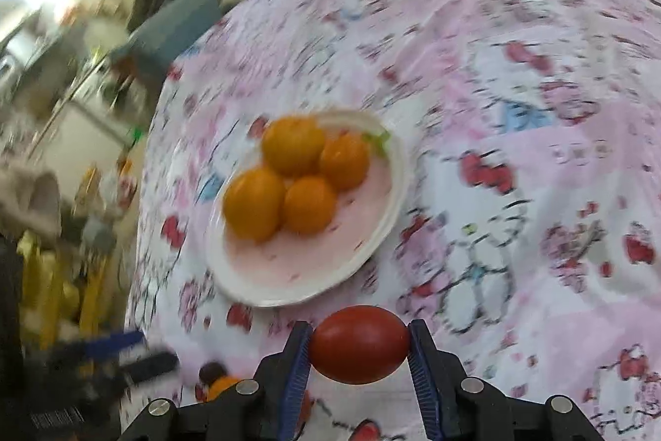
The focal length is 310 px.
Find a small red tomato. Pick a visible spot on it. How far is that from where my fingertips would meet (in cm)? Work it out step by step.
Where the fingertips would meet: at (362, 336), depth ≈ 12.9 cm
Small red tomato: at (359, 343), depth ≈ 10.5 cm
Ahead = object depth - fingertip depth = 10.5 - 12.9 = -2.4 cm
Right of the fingertips ≈ -0.1 cm
Down from the fingertips ≈ -0.4 cm
Straight-line distance = √(ahead² + right² + down²) = √((-2.4)² + (-0.1)² + (-0.4)²) = 2.4 cm
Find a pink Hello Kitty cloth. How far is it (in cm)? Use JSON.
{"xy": [576, 241], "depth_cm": 16.9}
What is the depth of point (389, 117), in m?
0.272
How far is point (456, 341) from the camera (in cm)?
17.1
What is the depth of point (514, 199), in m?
0.189
